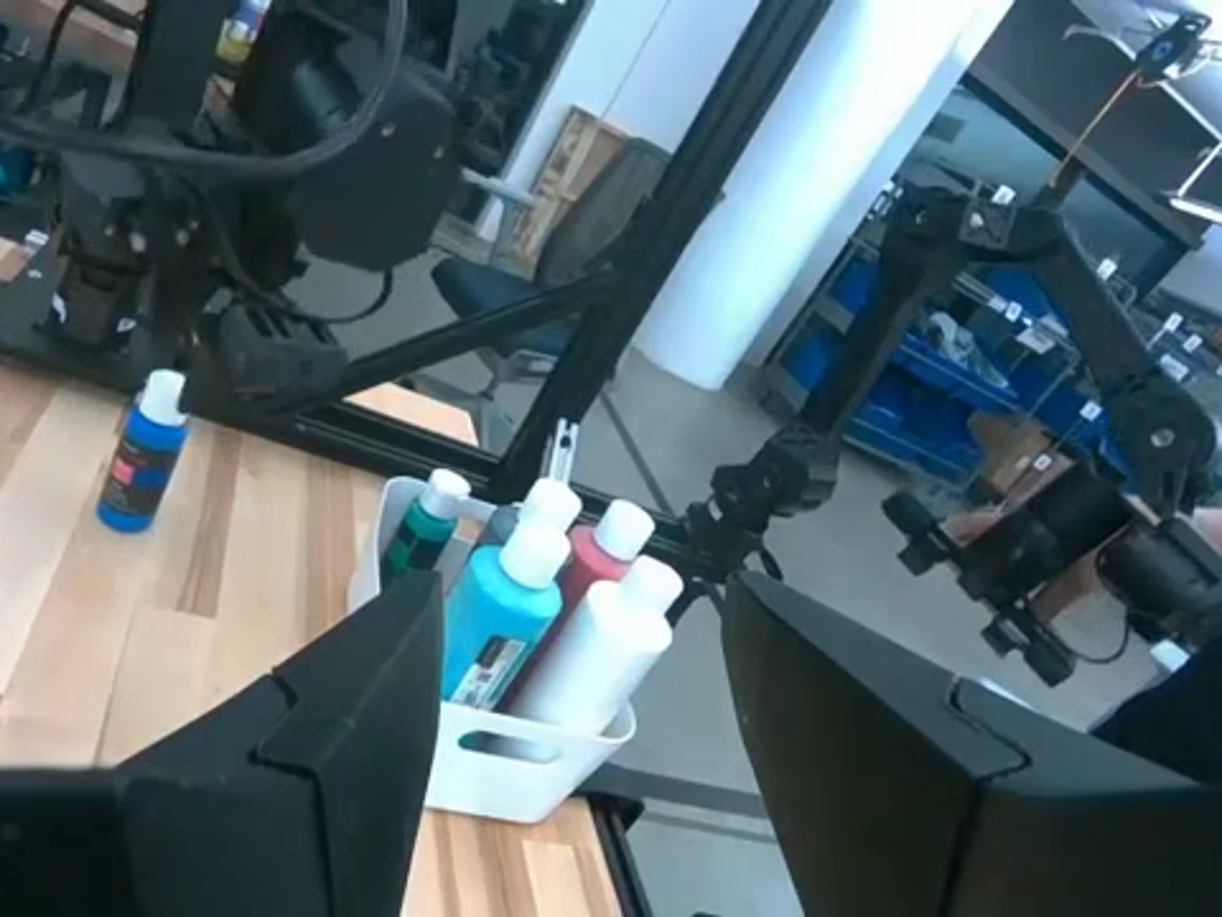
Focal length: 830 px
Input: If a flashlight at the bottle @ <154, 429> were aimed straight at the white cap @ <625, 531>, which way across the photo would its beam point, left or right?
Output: Right.
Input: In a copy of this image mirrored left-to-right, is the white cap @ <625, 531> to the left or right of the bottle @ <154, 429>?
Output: Left.
